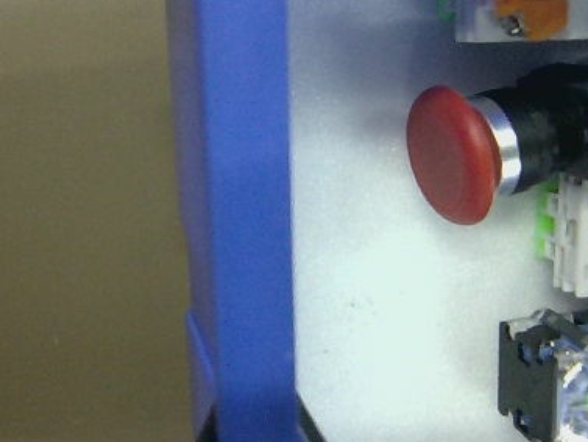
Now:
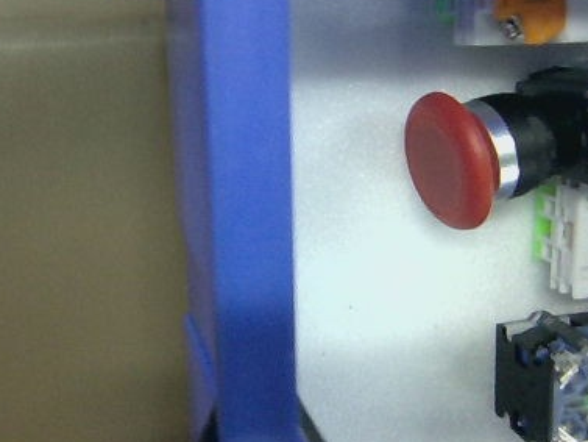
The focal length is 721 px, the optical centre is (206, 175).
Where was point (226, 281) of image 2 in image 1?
moved
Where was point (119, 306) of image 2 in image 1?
out of view
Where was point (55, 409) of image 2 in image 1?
out of view
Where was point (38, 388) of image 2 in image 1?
out of view
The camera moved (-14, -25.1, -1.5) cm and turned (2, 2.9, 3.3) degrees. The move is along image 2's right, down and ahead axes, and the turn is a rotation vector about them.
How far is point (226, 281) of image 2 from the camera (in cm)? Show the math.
In image 1: it moved, so can't triangulate
Depth by eye ≈ 8.8 cm
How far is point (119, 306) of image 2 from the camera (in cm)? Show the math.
In image 1: out of view, so can't triangulate
Depth by eye ≈ 29.8 cm
